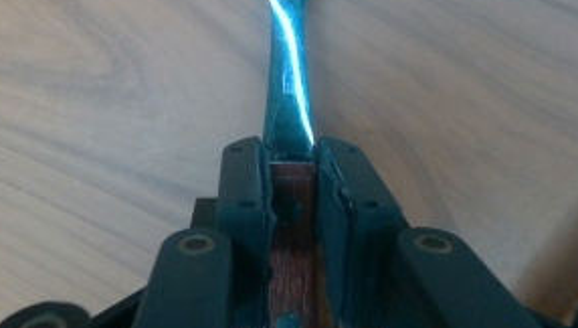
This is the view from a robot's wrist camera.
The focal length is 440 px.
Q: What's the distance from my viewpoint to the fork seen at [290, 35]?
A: 0.096 m
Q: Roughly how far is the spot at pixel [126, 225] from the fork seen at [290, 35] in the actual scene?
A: 0.077 m
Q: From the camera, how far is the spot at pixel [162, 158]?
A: 0.125 m
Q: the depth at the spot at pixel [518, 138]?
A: 0.110 m
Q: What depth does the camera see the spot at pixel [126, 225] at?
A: 0.131 m
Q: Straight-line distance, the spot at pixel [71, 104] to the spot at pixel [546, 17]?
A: 0.126 m
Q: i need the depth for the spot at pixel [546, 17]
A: 0.104 m
